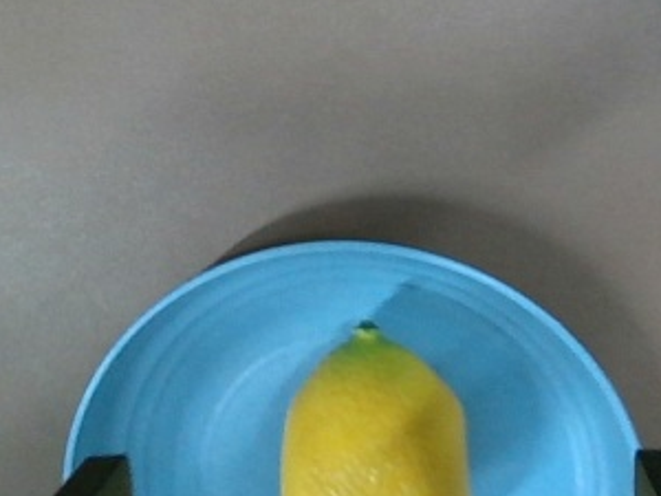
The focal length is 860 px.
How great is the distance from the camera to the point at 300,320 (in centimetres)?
29.4

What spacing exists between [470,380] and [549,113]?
9.4 centimetres

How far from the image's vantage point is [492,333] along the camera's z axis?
0.284 meters

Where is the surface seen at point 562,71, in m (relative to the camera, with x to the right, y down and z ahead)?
(0.075, -0.057, 0.266)

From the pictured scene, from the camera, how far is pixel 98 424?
306 mm

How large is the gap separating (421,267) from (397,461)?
2.34 inches

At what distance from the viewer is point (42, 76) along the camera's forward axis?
29.8 cm

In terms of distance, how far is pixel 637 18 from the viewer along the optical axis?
0.842 ft

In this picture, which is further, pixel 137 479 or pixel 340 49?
pixel 137 479

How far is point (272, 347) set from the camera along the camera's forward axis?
0.300 meters

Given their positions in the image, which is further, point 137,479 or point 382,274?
point 137,479

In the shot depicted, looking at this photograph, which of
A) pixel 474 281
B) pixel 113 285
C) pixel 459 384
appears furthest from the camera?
pixel 113 285

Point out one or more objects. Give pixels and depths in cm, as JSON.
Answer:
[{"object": "blue plate", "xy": [172, 459], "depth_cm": 31.9}, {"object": "yellow lemon", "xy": [375, 481], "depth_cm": 25.1}]

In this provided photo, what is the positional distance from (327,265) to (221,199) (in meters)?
0.047

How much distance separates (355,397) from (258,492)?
80 mm

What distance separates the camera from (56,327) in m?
0.325

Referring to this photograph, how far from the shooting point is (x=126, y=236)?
310 mm

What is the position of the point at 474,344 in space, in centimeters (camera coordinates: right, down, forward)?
(4.9, 3.2, 28.6)
